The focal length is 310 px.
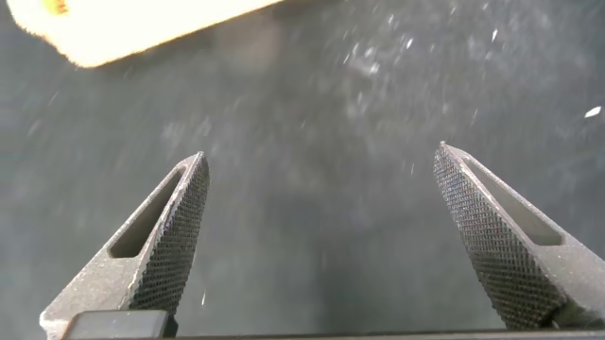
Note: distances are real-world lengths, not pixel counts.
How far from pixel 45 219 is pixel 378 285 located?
34.8 centimetres

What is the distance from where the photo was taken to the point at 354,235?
321 mm

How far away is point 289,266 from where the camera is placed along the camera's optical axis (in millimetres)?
312

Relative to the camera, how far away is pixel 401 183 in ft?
1.087

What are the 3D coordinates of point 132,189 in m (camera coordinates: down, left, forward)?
(0.021, 0.170, 0.316)

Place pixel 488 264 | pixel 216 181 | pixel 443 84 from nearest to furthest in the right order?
pixel 488 264 → pixel 216 181 → pixel 443 84

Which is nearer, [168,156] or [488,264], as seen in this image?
[488,264]

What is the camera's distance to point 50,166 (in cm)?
31.6

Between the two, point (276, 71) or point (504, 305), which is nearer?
point (504, 305)

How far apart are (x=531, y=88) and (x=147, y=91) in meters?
0.439

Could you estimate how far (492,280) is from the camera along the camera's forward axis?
9.0 centimetres

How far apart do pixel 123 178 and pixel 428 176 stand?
1.071ft

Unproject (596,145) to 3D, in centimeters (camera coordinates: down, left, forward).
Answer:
(-2.7, -34.7, 35.0)

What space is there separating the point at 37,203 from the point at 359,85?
1.189ft

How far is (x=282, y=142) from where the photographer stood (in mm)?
329

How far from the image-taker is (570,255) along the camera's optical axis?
74 mm

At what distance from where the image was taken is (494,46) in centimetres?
35.9

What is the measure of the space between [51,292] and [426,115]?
1.415ft

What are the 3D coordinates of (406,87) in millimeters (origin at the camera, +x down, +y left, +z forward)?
(-93, -125, 346)

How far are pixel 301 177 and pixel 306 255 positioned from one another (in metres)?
0.081

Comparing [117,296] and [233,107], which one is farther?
[233,107]

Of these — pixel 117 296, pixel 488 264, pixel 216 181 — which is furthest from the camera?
pixel 216 181

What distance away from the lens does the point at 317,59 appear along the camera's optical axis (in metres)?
0.345
